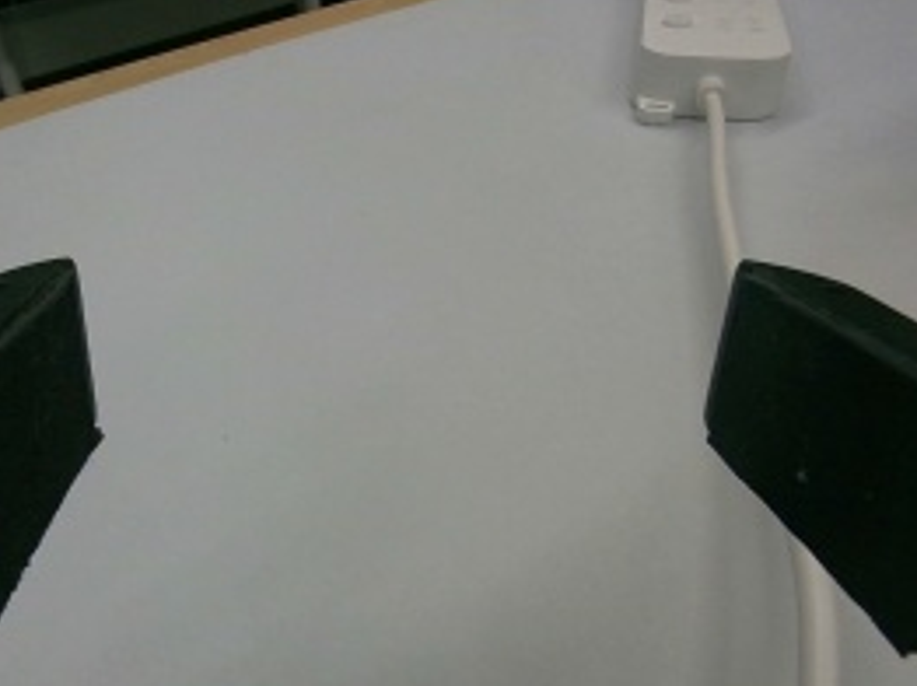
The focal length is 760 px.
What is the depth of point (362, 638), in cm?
18.4
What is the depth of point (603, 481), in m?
0.213
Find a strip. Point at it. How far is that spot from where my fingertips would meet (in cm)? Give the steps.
Where the fingertips would meet: at (414, 346), depth ≈ 11.2 cm
Strip: at (712, 8), depth ≈ 40.5 cm
Forward = object depth − fingertip depth = 40.5 − 11.2 = 29.3 cm
Right of the fingertips ≈ 18.6 cm
Down from the fingertips ≈ -17.6 cm
Distance = √(forward² + right² + down²) = √(29.3² + 18.6² + (-17.6)²) = 38.9 cm
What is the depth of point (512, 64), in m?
0.453
